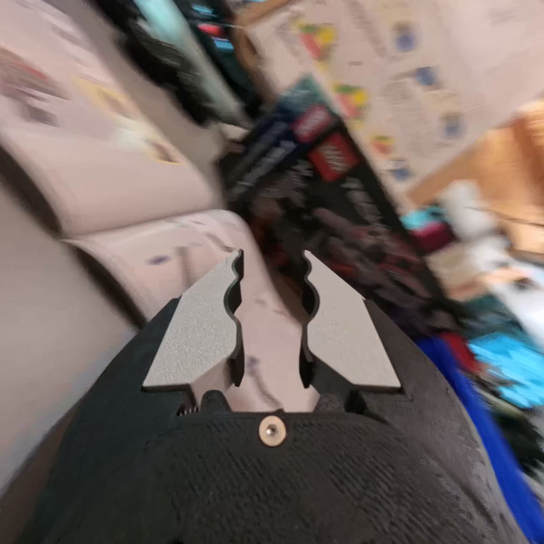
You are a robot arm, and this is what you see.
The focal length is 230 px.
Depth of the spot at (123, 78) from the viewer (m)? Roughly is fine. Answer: About 0.22 m.
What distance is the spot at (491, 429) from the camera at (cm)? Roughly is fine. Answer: About 38 cm.
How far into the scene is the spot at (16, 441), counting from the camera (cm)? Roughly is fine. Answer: About 7 cm.
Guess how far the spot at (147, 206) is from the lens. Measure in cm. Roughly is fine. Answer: About 15 cm.
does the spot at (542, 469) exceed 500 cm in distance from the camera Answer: No.
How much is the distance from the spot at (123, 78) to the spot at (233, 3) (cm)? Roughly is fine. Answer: About 181 cm.
